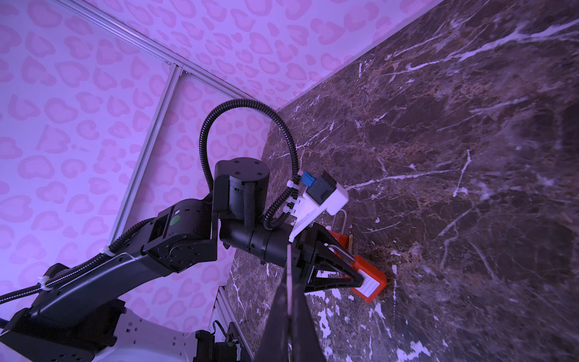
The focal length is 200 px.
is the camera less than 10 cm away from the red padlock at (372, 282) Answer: No.
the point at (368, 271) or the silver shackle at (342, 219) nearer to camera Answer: The point at (368, 271).
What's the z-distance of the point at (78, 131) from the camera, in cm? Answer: 63.4 cm.
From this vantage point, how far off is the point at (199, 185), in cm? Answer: 80.4 cm.
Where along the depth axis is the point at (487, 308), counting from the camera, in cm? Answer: 19.3 cm.
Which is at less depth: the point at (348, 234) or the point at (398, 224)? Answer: The point at (398, 224).
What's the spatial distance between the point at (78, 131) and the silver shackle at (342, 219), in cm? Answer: 82.6 cm.
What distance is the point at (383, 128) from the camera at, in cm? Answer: 35.8 cm.
